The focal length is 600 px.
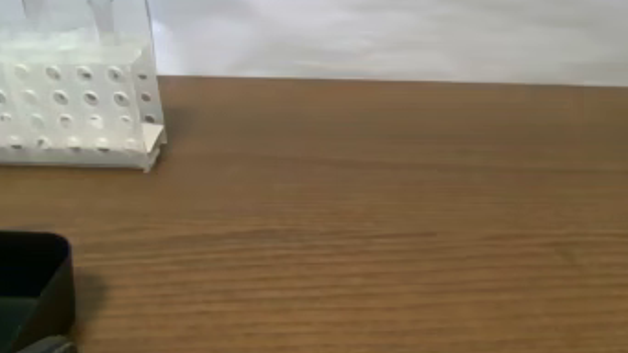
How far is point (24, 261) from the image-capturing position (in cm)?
34.6

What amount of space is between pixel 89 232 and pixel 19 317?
8.1 centimetres

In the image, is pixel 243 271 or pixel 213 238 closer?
pixel 243 271

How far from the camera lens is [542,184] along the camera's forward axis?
1.487 feet

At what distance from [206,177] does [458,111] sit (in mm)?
247

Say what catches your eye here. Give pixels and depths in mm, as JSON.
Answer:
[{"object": "rack", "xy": [24, 98], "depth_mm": 456}]

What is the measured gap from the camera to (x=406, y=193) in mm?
448

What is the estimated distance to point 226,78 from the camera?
0.63 m

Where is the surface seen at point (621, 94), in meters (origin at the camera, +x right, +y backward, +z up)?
(0.320, -0.594, 0.085)

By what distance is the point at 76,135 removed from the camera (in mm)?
468

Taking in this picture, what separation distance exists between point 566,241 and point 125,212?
306 mm

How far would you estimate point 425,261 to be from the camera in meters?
0.38

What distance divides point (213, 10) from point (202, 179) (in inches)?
8.37

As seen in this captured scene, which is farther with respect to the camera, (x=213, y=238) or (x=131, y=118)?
(x=131, y=118)

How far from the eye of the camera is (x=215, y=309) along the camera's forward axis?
1.150 feet

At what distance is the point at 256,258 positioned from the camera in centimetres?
38.8

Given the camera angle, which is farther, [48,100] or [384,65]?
[384,65]

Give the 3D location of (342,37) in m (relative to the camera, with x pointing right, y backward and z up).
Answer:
(0.030, -0.611, 0.140)
